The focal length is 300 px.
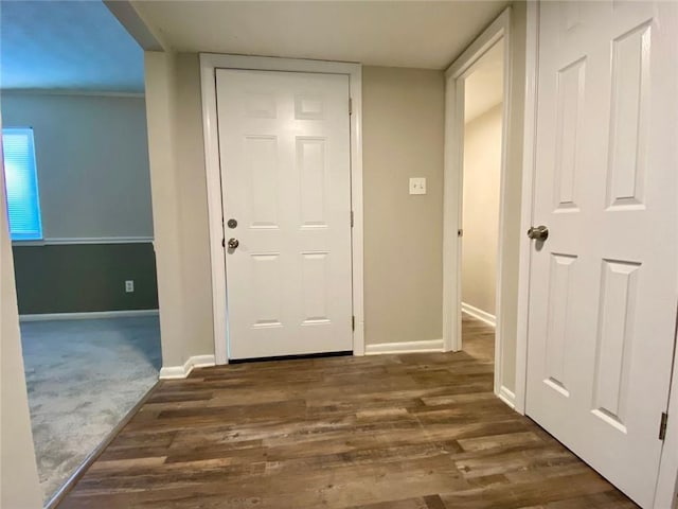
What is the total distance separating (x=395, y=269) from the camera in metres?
2.27

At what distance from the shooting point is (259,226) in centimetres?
210

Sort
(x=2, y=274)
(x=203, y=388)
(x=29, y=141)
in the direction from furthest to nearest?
(x=29, y=141) → (x=203, y=388) → (x=2, y=274)

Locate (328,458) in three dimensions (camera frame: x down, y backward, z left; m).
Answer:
(0.83, -1.23, 0.04)

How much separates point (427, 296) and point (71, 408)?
228cm

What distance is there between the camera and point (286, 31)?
1.73 meters

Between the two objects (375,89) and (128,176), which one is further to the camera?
(128,176)

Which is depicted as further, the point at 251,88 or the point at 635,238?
the point at 251,88

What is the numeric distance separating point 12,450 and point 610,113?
6.80 feet

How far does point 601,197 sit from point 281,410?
66.2 inches

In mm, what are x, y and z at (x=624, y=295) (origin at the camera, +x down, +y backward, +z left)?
(139, -1031, -976)

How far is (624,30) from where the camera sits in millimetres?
1002

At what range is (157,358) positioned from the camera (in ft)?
7.38

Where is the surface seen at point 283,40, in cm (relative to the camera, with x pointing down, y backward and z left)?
(-129, -182, 34)

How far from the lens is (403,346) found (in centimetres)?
231

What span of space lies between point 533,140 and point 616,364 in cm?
98

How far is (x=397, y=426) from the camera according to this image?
142 centimetres

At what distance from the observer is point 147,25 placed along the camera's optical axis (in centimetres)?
156

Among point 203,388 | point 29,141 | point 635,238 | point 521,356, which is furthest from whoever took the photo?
point 29,141

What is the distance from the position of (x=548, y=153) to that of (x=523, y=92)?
14.0 inches

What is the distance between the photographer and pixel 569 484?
1094 millimetres

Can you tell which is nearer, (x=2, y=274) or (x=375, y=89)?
(x=2, y=274)

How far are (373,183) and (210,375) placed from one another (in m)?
1.71
